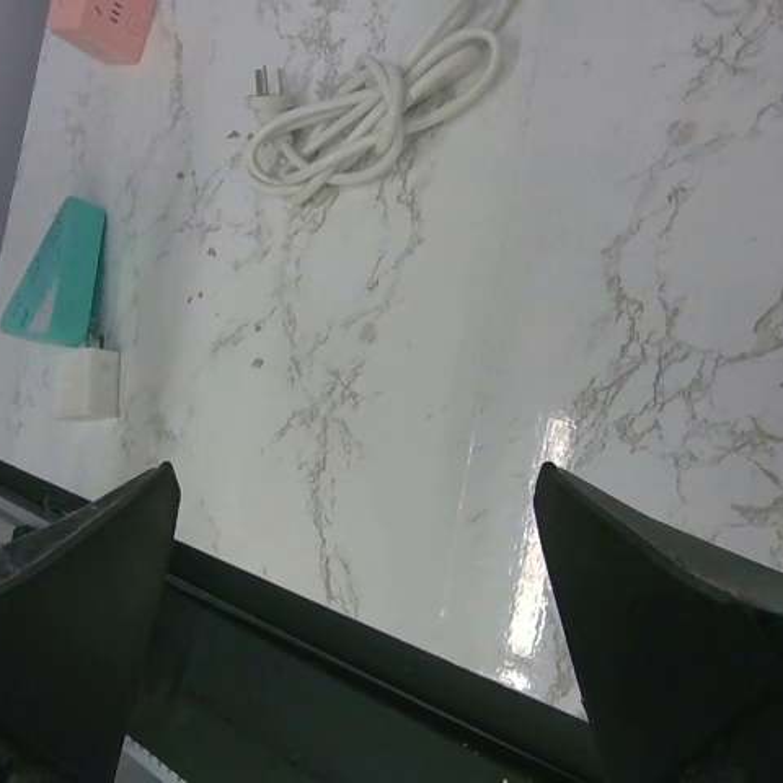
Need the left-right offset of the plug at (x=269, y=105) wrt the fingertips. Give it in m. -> Left: 0.06 m
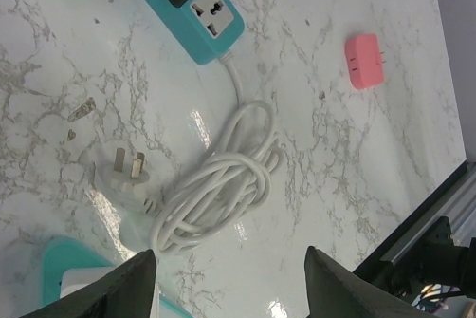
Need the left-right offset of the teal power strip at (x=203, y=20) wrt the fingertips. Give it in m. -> Left: 0.02 m
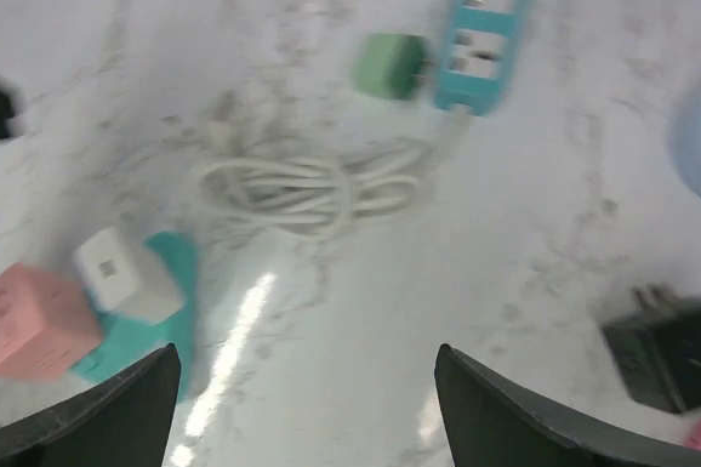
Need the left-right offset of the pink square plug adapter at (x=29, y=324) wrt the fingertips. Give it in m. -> Left: 0.18 m
